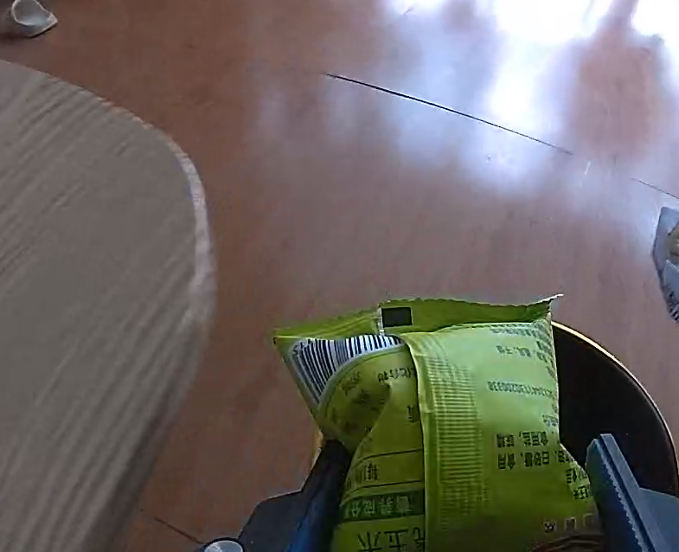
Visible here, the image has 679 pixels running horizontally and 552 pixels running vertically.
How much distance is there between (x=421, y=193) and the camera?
79.6 centimetres

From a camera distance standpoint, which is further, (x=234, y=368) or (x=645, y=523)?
(x=234, y=368)

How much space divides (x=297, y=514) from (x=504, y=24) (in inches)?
53.02

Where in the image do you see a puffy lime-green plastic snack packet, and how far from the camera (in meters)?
(454, 474), 0.089 meters

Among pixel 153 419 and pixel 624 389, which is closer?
pixel 153 419

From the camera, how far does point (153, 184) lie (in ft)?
0.54

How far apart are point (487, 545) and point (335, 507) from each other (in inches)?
1.17

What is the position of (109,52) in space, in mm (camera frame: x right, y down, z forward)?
(-557, -511, 1077)

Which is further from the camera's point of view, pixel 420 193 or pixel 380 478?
pixel 420 193

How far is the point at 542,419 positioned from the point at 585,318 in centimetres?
63.9

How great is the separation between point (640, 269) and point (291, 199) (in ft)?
1.77

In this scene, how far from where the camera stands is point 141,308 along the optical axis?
5.38 inches

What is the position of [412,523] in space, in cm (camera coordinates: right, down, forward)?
(1.2, 4.5, 8.9)

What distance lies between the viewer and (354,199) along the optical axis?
2.575 feet

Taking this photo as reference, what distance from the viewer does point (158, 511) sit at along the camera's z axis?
1.681 feet

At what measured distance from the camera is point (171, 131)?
88.6cm

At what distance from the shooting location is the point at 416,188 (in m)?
0.80

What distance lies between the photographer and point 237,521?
50.9 cm
